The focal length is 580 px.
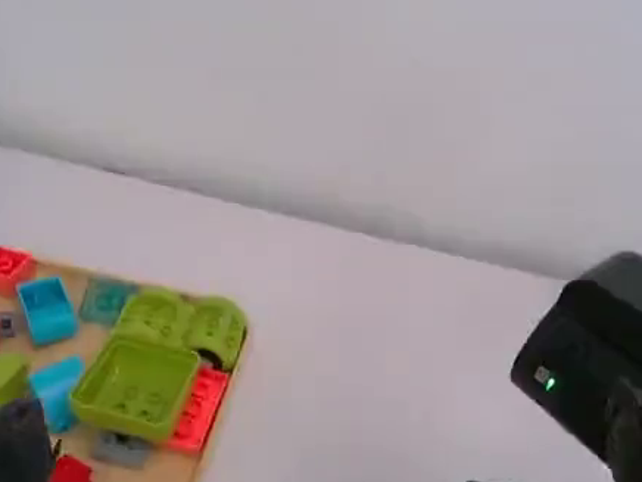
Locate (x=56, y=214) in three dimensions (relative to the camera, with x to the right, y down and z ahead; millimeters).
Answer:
(-262, -27, 570)

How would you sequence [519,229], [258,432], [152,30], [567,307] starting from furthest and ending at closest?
[519,229] > [152,30] > [258,432] > [567,307]

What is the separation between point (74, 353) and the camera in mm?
435

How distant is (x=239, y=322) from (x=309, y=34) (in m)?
0.281

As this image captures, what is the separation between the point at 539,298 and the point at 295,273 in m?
0.250

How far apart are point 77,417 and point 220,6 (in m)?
0.383

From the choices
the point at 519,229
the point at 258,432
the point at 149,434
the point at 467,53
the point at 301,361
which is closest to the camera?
the point at 149,434

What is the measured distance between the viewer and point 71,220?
0.565 m

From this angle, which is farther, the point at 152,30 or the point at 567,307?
the point at 152,30

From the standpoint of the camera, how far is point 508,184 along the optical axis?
0.593 metres

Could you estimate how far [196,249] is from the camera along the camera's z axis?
1.839ft

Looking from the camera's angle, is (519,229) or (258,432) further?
(519,229)

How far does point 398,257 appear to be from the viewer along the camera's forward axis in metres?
0.600

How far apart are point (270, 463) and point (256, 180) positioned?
0.334 meters

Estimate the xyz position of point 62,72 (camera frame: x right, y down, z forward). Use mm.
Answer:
(-280, -182, 615)

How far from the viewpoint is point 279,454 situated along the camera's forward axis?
39.9 centimetres

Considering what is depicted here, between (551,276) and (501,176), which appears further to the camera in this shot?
(551,276)

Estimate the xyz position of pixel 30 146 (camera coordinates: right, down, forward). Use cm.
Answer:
(-34.3, -11.1, 67.4)

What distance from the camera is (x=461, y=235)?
25.04 inches

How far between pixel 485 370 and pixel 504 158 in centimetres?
21.8

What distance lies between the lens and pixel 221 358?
428 mm

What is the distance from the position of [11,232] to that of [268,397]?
0.299 meters

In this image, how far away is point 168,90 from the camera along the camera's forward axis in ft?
1.979
